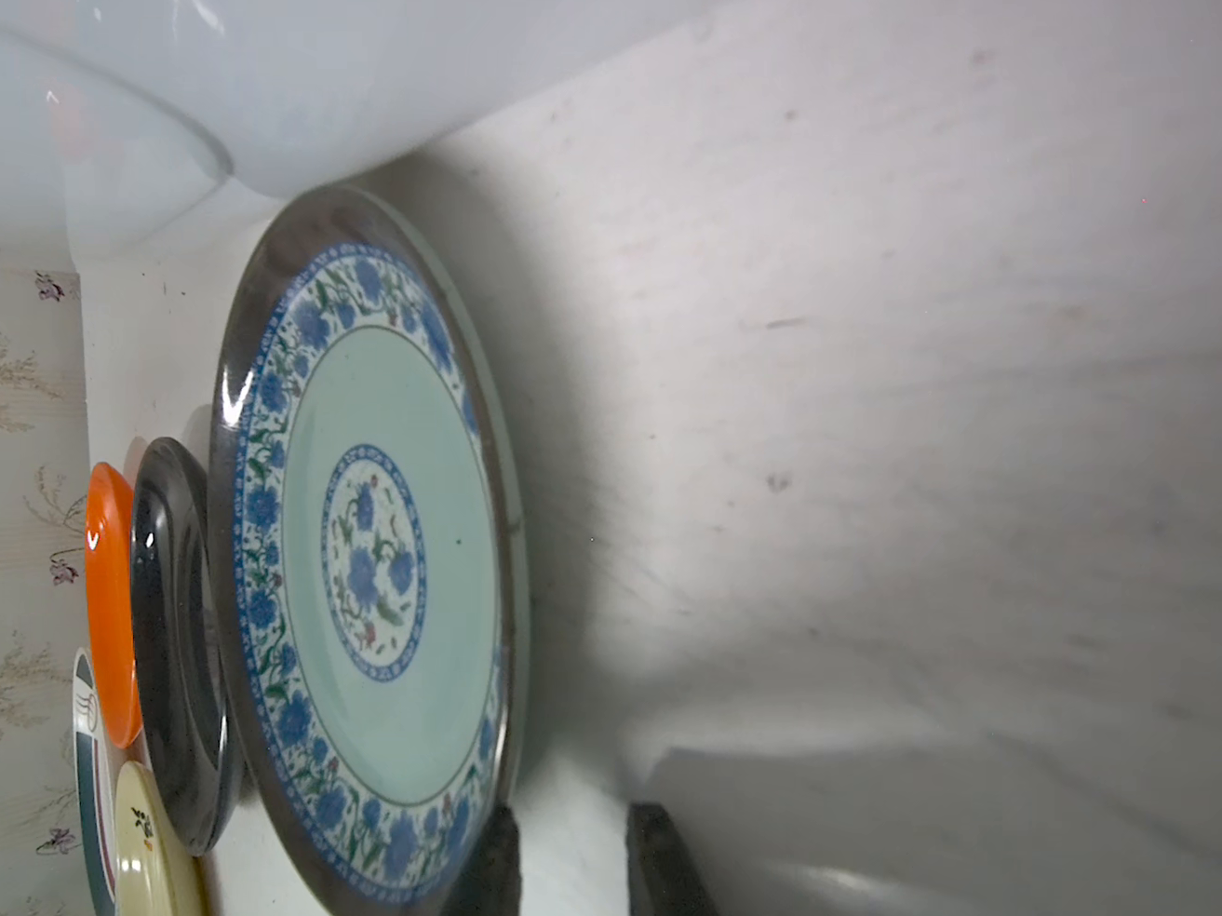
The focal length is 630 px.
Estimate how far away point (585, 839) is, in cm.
11.0
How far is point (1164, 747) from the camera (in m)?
0.06
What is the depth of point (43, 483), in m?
0.54
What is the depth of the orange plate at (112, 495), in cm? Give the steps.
Physical size ≈ 15.2 cm
Edge pixels: (105, 463), (117, 747)
Size in pixels = √((117 − 105)² + (747 − 463)²) = 284 px
Depth = focal length × physical size ÷ size in pixels = 630 × 15.2 ÷ 284 = 33.7 cm
